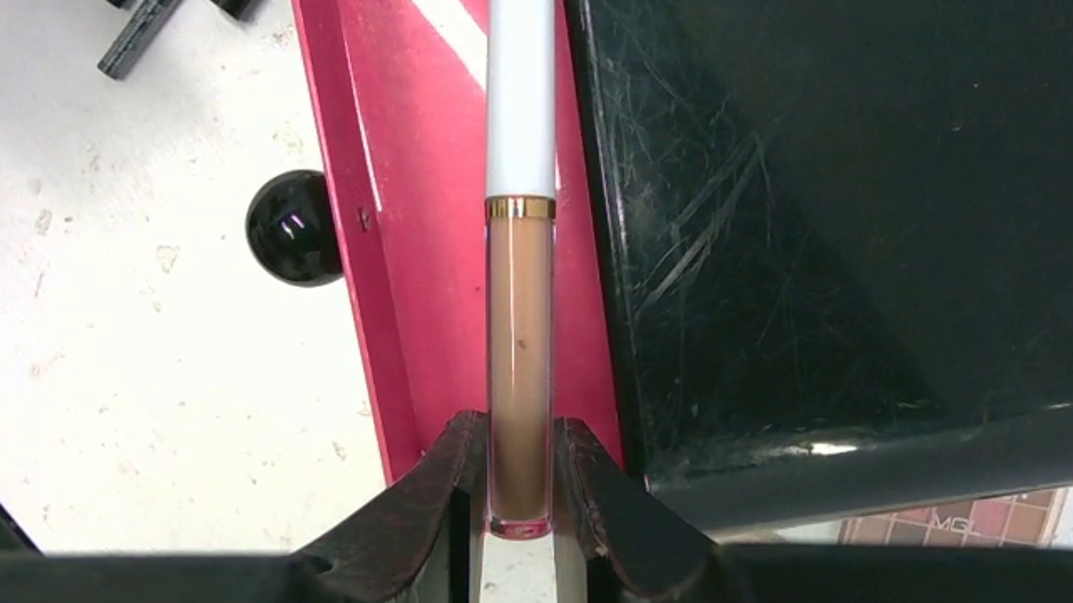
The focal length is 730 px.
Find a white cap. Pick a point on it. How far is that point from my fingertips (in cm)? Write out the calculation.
Where the fingertips would meet: pixel (517, 428), depth: about 14.9 cm
White cap: pixel (519, 0), depth: about 13.1 cm
Ahead = object depth - fingertip depth = 13.1 - 14.9 = -1.8 cm
Right of the fingertips: about 0.1 cm
Down from the fingertips: about -7.9 cm
Total distance = sqrt(ahead^2 + right^2 + down^2) = sqrt((-1.8)^2 + 0.1^2 + (-7.9)^2) = 8.1 cm
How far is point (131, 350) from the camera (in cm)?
34.9
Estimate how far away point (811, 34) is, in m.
0.154
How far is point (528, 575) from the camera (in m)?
0.369
